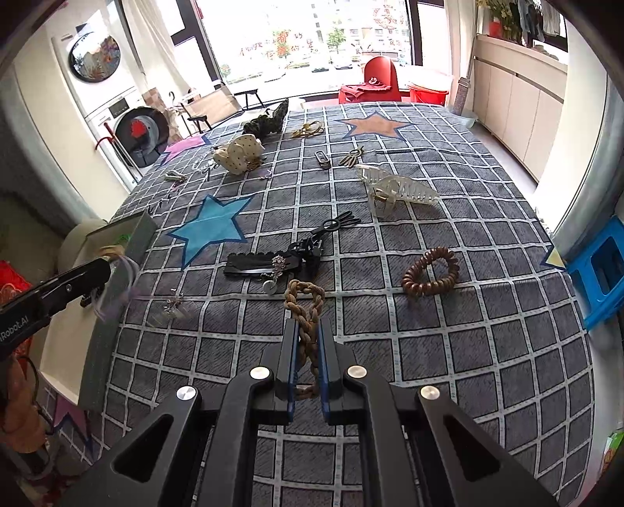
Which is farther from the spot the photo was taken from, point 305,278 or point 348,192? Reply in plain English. Between point 305,278 and point 348,192, the one lying at greater depth is point 348,192.
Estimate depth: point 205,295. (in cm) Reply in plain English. The photo places point 205,295 at a depth of 22.6 cm.
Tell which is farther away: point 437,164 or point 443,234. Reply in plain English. In this photo, of point 437,164 and point 443,234, the more distant one is point 437,164.
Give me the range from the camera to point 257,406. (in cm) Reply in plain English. Along the camera's viewing axis, point 257,406 is 6.4 cm out.
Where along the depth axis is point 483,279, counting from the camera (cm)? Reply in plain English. Seen from the camera, point 483,279 lies at a depth of 17.7 cm.
